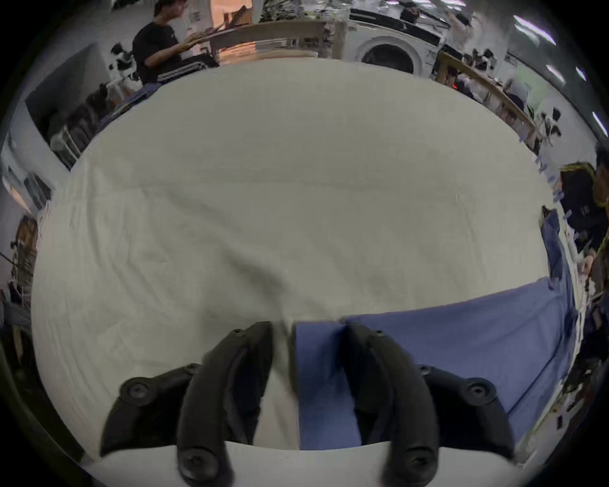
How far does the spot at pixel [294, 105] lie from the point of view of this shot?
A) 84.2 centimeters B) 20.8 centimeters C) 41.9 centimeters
B)
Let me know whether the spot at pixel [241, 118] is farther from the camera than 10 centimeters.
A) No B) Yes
B)
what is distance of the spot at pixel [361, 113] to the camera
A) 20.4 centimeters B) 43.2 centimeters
A)
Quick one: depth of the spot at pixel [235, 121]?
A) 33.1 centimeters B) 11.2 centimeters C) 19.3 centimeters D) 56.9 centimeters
C)
